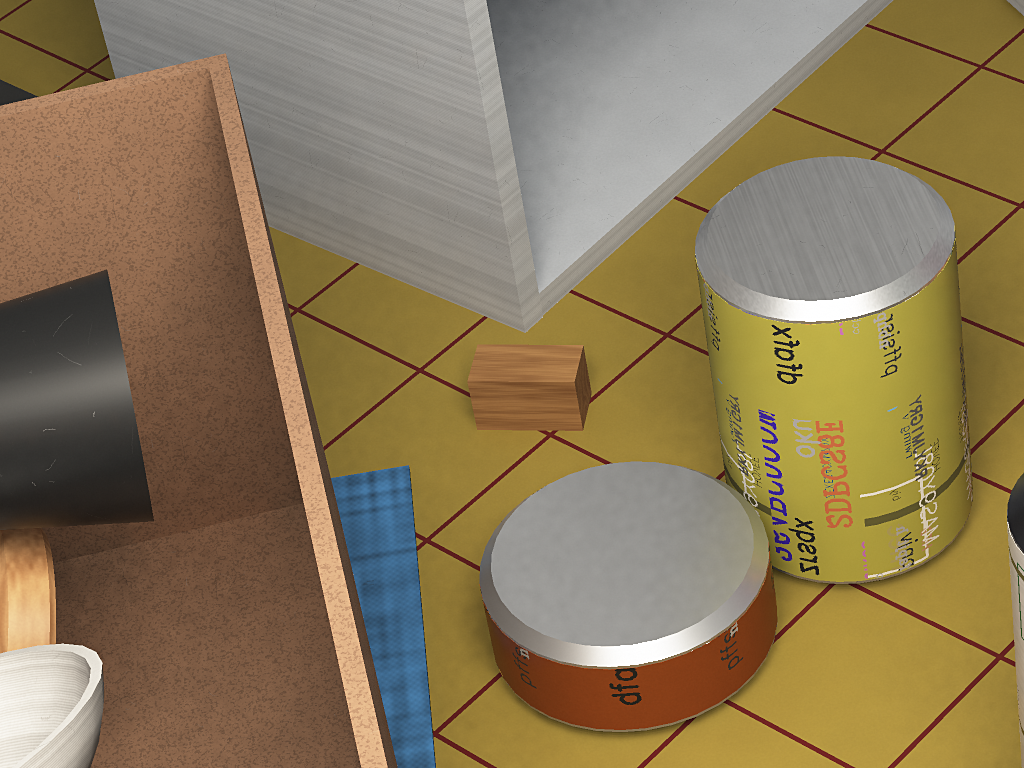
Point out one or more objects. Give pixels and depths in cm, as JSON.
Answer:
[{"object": "block", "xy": [530, 387], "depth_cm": 100.5}]

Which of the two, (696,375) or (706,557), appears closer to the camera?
(706,557)

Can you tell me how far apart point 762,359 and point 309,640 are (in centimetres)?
16.8

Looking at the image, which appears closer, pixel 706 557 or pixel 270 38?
pixel 706 557

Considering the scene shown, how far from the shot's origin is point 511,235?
40.57 inches

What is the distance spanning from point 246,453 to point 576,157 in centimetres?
19.4

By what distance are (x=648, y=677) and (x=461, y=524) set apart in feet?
0.39

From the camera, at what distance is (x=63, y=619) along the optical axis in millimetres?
974

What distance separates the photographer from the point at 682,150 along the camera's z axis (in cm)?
110.3

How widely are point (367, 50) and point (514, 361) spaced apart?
0.364 feet

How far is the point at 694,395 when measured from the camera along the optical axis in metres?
1.02

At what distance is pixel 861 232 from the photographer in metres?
0.89

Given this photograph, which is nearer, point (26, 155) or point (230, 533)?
point (26, 155)

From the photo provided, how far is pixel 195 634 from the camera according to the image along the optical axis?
960 millimetres

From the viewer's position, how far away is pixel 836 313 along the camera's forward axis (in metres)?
0.87

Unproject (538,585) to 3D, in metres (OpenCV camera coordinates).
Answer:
(0.008, 0.058, 0.912)

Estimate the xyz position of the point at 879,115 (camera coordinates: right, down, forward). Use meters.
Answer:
(0.130, -0.095, 1.118)

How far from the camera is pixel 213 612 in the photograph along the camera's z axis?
967 millimetres
